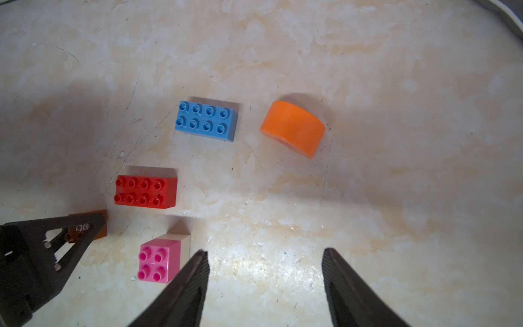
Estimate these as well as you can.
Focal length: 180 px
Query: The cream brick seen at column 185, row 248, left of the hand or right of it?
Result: Left
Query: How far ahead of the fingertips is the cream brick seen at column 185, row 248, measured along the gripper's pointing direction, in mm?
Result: 78 millimetres
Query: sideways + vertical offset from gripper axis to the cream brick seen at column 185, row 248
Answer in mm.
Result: Left: 88 millimetres / down: 85 millimetres
